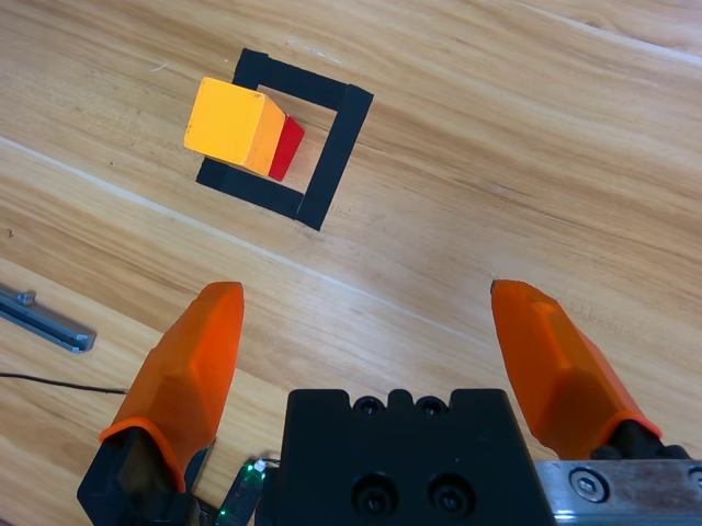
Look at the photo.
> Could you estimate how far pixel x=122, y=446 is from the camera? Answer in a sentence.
Its depth is about 0.080 m.
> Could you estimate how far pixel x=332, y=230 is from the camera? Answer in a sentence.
Its depth is about 0.309 m.
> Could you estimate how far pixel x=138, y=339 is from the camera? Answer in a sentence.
Its depth is about 0.336 m.
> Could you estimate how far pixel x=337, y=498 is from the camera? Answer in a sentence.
Its depth is about 0.065 m.
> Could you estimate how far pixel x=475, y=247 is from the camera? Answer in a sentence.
Its depth is about 0.294 m.
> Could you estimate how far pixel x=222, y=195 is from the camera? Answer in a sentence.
Its depth is about 0.319 m.
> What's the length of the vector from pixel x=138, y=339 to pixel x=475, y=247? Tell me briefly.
About 0.265 m apart.
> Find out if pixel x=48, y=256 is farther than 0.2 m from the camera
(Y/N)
Y
